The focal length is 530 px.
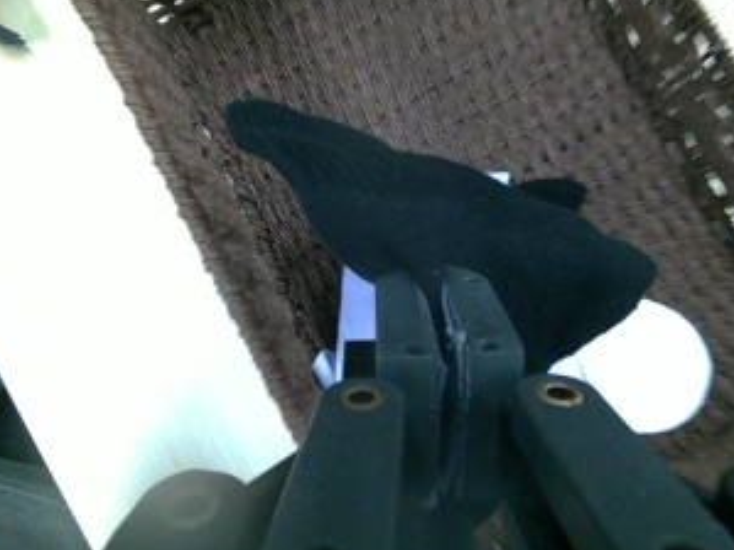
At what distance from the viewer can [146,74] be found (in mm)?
242

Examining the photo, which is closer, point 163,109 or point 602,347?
point 163,109

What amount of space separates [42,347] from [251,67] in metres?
0.215

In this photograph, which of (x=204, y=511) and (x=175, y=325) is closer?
(x=204, y=511)

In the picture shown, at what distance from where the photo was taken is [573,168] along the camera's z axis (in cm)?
31.6

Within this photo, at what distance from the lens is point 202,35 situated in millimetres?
330

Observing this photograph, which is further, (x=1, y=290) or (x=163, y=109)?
(x=1, y=290)

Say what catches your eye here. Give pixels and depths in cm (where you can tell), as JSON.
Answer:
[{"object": "black sock", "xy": [450, 224]}, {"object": "white cloth", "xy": [649, 364], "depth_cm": 29.8}]

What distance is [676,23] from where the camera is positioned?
27.6 cm

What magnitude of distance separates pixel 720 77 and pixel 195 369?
0.332m

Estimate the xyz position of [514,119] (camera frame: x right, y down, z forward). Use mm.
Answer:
(89, -94, 320)

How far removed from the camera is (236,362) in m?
0.323

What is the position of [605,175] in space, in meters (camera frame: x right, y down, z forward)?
(0.142, -0.059, 0.315)

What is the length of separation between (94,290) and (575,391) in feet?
1.066

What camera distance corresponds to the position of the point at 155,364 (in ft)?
1.072

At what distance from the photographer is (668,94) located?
0.300 metres

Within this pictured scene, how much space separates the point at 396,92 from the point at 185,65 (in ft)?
0.423

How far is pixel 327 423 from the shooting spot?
0.216ft
